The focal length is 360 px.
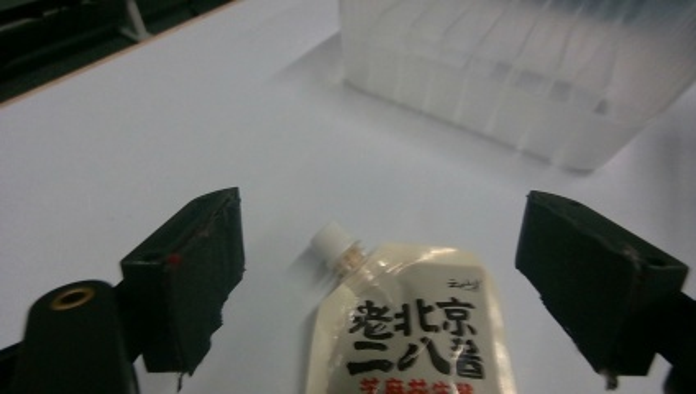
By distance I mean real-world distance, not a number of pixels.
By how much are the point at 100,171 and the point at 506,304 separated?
0.26 m

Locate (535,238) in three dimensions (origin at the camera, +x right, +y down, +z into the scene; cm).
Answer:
(4.8, 1.1, 9.0)

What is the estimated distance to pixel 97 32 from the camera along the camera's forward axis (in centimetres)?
166.4

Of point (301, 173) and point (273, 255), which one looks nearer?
point (273, 255)

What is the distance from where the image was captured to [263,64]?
1.074 ft

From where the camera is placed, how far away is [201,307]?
0.08 m

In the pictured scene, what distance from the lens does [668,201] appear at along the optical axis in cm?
24.1

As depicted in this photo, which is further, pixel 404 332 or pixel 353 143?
pixel 353 143

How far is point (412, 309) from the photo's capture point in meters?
0.17

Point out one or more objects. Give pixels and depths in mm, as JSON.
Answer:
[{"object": "box", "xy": [526, 74], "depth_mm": 227}, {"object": "pouch", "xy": [411, 327], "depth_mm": 159}]

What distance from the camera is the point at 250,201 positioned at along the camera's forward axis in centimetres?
22.3

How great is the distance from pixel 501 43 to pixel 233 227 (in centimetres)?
23.2

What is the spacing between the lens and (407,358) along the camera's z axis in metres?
0.15

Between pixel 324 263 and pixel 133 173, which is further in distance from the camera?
pixel 133 173

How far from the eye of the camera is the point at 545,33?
25.3 cm

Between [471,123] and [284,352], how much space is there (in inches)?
8.01

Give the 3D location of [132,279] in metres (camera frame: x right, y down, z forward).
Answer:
(-0.040, 0.015, 0.065)

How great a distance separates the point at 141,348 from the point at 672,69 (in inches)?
11.91
